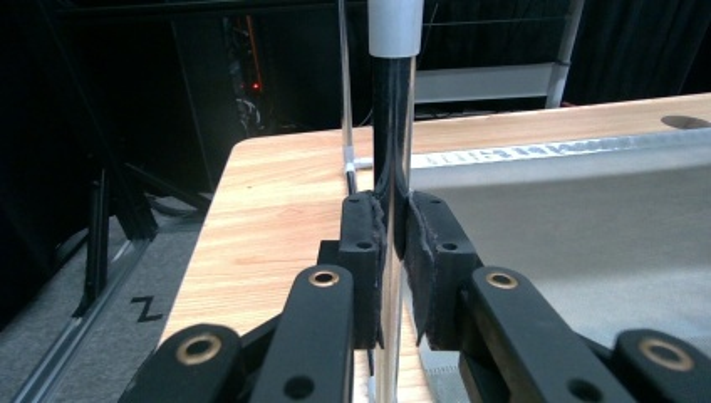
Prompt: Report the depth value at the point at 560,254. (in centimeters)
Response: Around 26.4 cm.

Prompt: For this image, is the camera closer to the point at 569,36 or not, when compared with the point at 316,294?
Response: No.

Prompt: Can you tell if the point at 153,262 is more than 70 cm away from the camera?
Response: Yes.

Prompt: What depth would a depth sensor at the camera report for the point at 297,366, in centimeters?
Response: I'd estimate 5.1 cm.

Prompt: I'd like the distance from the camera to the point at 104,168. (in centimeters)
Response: Roughly 113.1 cm from the viewpoint.

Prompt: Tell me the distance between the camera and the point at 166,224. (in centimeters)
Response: Close to 137.7 cm.

